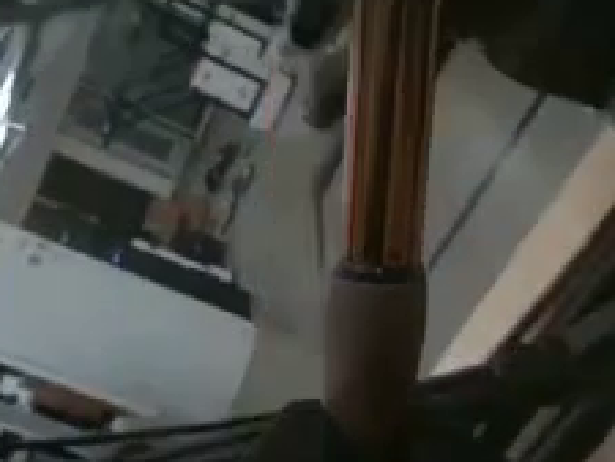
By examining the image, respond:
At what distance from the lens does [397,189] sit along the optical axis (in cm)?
9.0

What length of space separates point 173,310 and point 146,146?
34.29 inches

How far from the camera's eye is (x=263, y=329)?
177.50 inches

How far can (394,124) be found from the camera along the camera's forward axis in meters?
0.089

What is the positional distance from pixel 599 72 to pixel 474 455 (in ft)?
0.918

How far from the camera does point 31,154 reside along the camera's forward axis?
4469mm

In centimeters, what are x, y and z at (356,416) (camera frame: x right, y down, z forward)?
(0.5, 2.0, 9.4)

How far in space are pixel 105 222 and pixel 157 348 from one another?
0.727 metres

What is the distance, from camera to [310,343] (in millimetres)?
3883

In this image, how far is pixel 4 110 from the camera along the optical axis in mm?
4455

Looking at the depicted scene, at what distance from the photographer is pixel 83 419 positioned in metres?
4.499

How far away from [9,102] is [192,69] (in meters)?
0.941

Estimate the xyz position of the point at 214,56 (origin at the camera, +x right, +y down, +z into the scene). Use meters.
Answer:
(-0.489, -0.902, 4.666)

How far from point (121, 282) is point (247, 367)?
0.759m

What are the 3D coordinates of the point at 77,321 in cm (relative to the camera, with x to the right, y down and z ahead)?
(-111.2, 43.9, 423.9)

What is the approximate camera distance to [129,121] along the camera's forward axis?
4.592 m

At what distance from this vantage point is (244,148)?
4.708 metres
